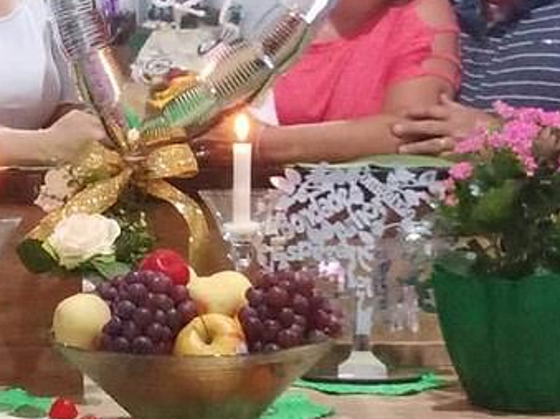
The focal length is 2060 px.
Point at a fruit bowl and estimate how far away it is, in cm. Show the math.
Pixel: (195, 391)
Edges: (70, 362), (331, 345)
Apparent size = √((331 − 70)² + (362 − 345)²) = 262 px
Actual size ≈ 27.3 cm
Depth = focal length × actual size / apparent size = 2060 × 27.3 / 262 = 214.6 cm
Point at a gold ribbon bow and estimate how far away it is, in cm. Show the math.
Pixel: (146, 180)
Edges: (75, 177), (195, 202)
Apparent size = √((195 − 75)² + (202 − 177)²) = 123 px
Actual size ≈ 15.1 cm
Depth = focal length × actual size / apparent size = 2060 × 15.1 / 123 = 252.9 cm
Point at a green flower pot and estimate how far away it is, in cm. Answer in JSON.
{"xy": [522, 335], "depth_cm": 235.9}
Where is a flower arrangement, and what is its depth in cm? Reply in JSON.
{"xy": [527, 197], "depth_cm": 235.3}
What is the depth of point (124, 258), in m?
2.44
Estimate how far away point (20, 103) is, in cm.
290.9
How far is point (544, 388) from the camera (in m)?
2.37
